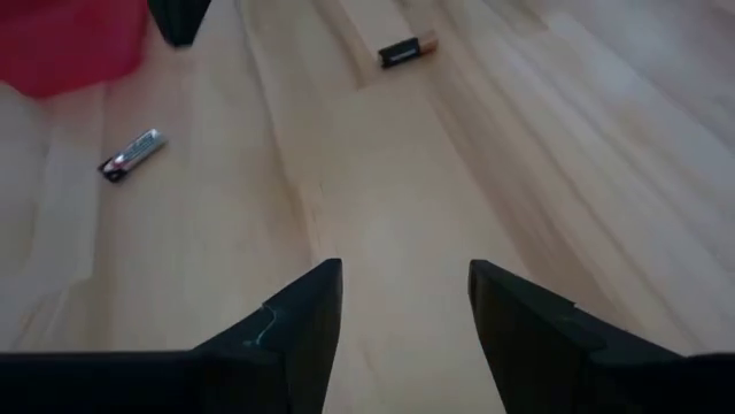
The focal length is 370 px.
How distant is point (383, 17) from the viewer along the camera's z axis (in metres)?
0.332

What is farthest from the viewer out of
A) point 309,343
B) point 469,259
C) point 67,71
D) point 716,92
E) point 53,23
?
point 67,71

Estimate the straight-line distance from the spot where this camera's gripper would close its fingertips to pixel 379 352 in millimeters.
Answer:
100

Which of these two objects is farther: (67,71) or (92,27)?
(67,71)

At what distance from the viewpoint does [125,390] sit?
3.5cm

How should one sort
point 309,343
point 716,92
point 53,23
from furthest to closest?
point 53,23, point 716,92, point 309,343

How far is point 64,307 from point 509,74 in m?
0.340

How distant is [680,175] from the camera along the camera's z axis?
21.6cm

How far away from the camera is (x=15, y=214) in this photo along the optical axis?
10.94 inches

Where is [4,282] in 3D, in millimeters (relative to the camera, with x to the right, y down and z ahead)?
(-247, 49, 248)

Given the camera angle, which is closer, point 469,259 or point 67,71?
point 469,259

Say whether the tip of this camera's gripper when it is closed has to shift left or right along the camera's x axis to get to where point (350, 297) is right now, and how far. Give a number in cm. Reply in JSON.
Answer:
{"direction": "left", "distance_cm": 2.2}

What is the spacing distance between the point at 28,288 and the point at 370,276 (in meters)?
0.228

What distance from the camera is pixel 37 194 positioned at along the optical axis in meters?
0.285

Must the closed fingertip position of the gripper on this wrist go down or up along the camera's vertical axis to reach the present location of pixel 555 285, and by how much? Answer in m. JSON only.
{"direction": "down", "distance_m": 0.022}

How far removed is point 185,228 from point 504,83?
0.246m

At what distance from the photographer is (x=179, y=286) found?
0.227 meters

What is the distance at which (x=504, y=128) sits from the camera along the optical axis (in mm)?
251

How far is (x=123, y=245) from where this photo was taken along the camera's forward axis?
0.249 metres

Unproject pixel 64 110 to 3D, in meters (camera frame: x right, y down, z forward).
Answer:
(-0.277, -0.089, 0.333)

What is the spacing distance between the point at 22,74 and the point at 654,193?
488mm

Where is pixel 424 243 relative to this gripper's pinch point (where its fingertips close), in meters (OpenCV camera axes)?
(0.020, 0.001, 0.109)

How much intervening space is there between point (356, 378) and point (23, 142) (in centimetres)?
35.3

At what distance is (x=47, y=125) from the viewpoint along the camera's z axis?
0.325 metres

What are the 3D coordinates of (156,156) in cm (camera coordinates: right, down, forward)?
(-16.6, -4.1, 28.6)

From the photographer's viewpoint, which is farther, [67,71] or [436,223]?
[67,71]
